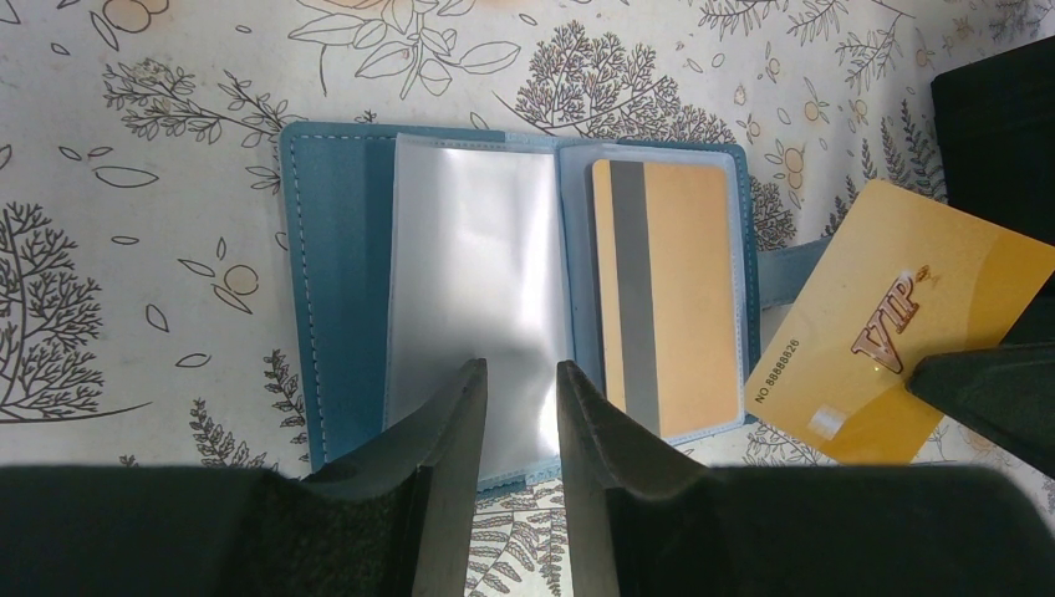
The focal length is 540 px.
From the yellow card seen at 928,279 to the gold VIP credit card seen at 661,202 it is 83 millimeters.
At full length, the gold VIP credit card seen at 661,202 measures close to 86 millimeters.
The gold VIP credit card seen at 661,202 has a depth from the camera of 165 millimeters.
